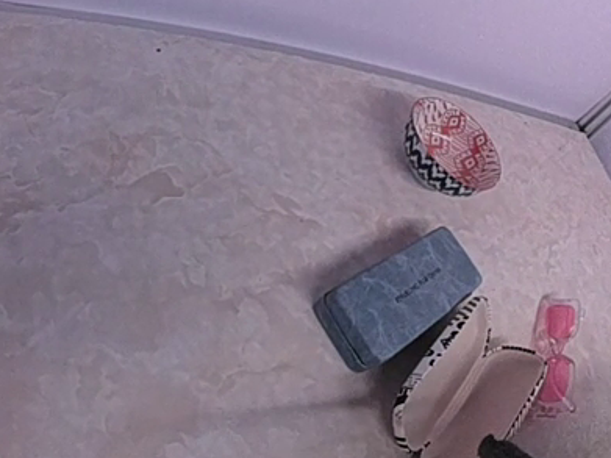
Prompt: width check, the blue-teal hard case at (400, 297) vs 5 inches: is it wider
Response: No.

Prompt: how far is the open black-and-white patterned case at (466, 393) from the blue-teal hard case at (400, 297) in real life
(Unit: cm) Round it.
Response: 11

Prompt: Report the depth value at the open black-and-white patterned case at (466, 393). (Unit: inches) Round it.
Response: 16

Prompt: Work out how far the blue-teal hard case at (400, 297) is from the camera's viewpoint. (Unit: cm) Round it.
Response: 41

